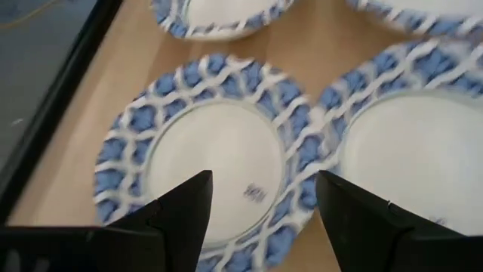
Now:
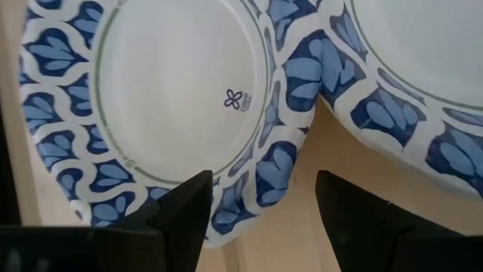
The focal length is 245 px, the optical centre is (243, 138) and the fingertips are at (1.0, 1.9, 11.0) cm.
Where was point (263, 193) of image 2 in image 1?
[270, 254]
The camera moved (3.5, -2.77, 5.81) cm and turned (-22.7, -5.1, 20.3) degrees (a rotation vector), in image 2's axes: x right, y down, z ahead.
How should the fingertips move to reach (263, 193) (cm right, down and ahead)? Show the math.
Match in image 1: (270, 254)
Lens distortion: small
With the camera's turn undone = (270, 254) rotated by (22.7, 5.1, -20.3) degrees = (309, 133)
Shift in y = 133 − 193 = -60 px
Pixels from centre = 133 − 138 = -5 px
Depth = (focal length × move down − pixels from centre × move ahead) / shift = (245 × (-2.77) − (-5) × 5.81) / (-60) = (-678.65 − (-29.05)) / (-60) = -649.6 / (-60) = 10.8 cm
Right of the camera = (x − centre x) × depth / focal length = (263 − 243) × 10.8 / 245 = 0.9 cm
Down from the camera = (y − centre y) × depth / focal length = (193 − 138) × 10.8 / 245 = 2.4 cm
From the fingertips = (right, down, depth) − fingertips = (0.9, 2.4, 10.8) − (1.0, 1.9, 11.0) = (-0.1, 0.5, -0.2) cm
If I closed now, would that point be between the fingertips? yes
